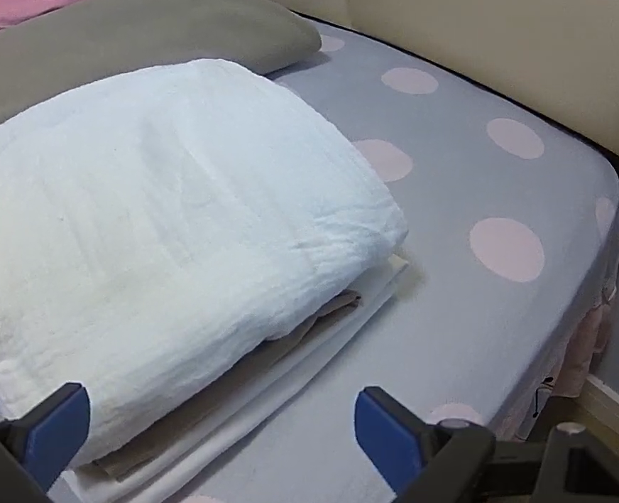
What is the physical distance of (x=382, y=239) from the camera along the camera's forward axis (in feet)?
1.139

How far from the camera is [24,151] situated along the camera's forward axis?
1.068ft

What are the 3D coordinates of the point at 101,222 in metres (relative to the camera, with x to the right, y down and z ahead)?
(-0.121, -0.018, 0.298)

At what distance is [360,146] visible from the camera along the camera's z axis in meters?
0.554

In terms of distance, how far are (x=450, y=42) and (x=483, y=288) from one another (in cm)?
42.9

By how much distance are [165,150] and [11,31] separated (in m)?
0.437

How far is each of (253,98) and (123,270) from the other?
18.0cm

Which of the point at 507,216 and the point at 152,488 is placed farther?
the point at 507,216

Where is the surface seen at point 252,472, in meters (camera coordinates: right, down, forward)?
(-0.031, 0.132, 0.300)

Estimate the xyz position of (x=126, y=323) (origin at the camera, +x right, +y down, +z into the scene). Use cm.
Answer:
(-9.4, 3.7, 26.3)

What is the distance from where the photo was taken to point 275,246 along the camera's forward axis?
12.36 inches

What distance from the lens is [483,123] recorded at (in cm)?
61.9

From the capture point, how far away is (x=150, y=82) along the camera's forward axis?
393 millimetres

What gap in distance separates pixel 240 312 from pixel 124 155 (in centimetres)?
13.9

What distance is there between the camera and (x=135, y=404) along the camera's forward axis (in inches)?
9.66

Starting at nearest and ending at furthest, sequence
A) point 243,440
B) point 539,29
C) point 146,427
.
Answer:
point 146,427 → point 243,440 → point 539,29

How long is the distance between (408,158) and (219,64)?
0.223m

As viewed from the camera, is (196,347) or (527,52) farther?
(527,52)

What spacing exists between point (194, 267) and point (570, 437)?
238 millimetres

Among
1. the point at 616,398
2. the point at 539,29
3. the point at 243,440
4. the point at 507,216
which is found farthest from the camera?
the point at 616,398

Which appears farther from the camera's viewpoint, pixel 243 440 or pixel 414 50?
pixel 414 50

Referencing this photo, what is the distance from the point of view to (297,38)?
2.190ft

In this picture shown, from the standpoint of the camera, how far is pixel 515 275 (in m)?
0.441
